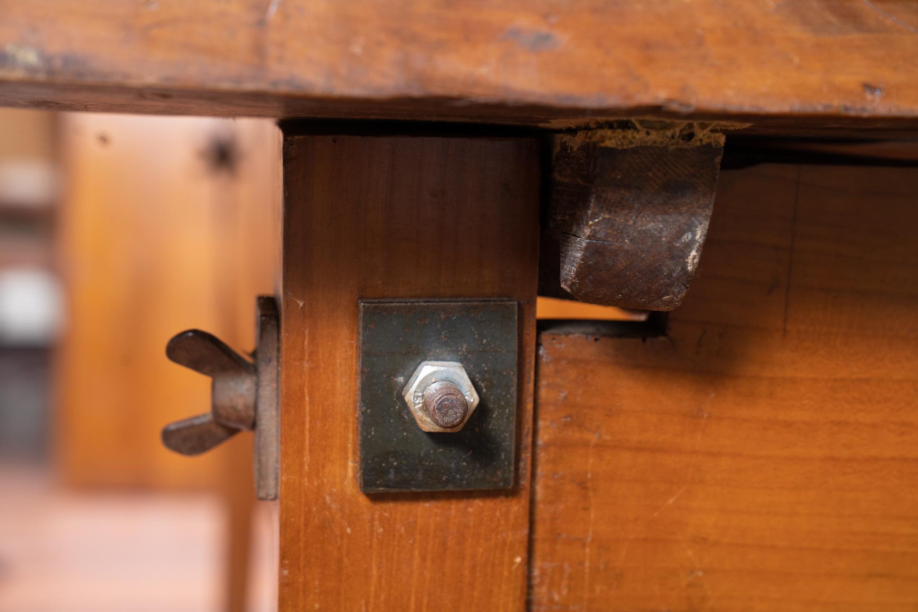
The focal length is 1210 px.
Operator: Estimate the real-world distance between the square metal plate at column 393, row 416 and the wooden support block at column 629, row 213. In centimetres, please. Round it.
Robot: 8 cm
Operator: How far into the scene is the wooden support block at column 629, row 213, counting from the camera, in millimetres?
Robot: 290 mm
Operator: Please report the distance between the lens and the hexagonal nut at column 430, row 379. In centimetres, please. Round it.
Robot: 31 cm
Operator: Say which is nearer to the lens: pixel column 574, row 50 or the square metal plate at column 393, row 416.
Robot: pixel column 574, row 50
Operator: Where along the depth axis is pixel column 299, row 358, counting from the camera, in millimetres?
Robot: 319 mm
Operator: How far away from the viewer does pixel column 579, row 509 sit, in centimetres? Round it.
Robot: 34 cm
